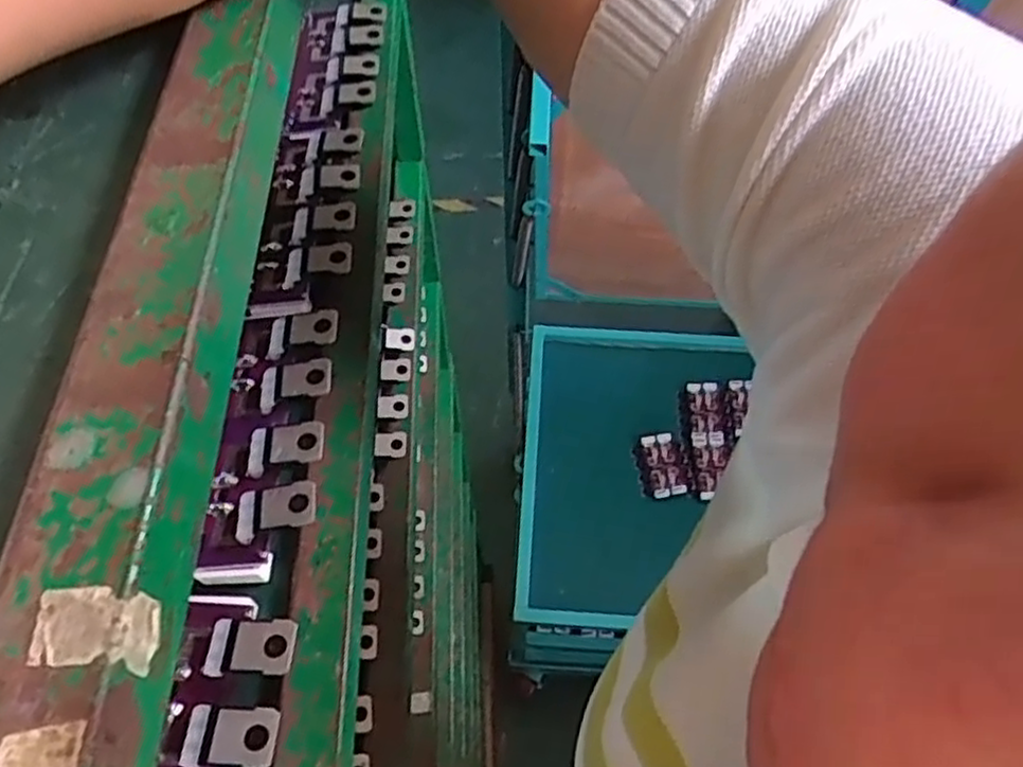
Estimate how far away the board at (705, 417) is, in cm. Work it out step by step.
Edge pixels: (706, 381), (706, 445)
Physical size: about 10.8 cm
Apparent size = 445 - 381 = 64 px
Focal length: about 760 px
Distance = focal length * physical size / apparent size = 760 * 10.8 / 64 = 128.2 cm
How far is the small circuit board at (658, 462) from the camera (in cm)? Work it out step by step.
Edge pixels: (653, 433), (669, 498)
Physical size: about 11.0 cm
Apparent size = sqrt((669 - 653)^2 + (498 - 433)^2) = 67 px
Distance = focal length * physical size / apparent size = 760 * 11.0 / 67 = 124.8 cm
